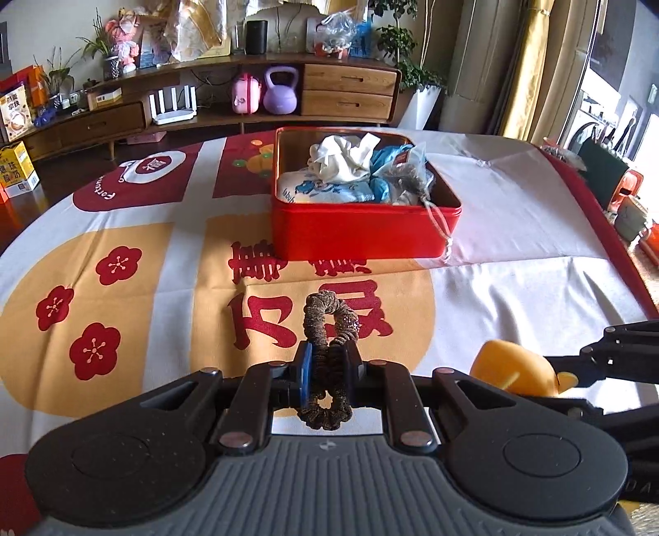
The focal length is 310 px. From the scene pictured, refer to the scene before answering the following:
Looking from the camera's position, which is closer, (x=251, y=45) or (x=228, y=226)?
(x=228, y=226)

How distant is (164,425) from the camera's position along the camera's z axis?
2.36 inches

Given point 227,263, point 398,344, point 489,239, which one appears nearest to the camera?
point 398,344

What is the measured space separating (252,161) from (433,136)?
15.30 inches

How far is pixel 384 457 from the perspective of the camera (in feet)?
0.177

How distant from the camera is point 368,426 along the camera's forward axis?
0.611 ft

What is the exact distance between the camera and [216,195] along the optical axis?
1.155 feet

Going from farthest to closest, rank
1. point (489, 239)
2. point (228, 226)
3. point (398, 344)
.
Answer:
point (489, 239) → point (228, 226) → point (398, 344)

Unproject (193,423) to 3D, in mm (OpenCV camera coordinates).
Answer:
(-33, 37, 65)

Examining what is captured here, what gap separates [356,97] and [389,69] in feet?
0.811

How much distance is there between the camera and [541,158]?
1.563 feet

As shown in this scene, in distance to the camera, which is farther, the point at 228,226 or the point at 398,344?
the point at 228,226

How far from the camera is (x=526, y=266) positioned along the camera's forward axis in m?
0.310

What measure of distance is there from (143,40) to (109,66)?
262mm

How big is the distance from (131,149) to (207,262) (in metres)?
1.718

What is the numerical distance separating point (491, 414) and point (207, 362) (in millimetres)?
194

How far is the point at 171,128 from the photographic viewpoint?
4.483ft

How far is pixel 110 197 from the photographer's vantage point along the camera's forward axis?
1.109ft

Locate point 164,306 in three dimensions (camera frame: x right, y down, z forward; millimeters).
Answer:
(-136, 27, 236)

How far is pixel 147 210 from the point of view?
0.324 m

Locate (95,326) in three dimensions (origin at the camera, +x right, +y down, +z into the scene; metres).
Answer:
(-0.201, 0.045, 0.211)

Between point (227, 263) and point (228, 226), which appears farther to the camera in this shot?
point (228, 226)

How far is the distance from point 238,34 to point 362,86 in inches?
30.26
